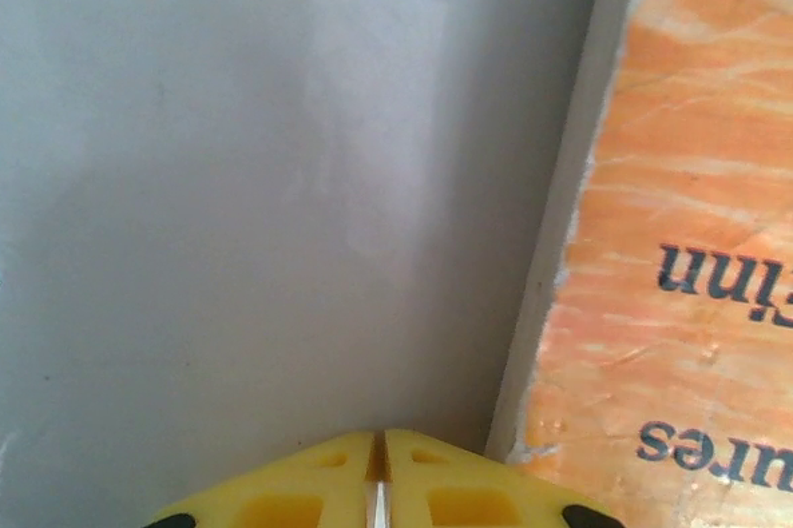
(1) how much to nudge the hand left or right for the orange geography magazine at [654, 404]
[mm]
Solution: right 36 mm
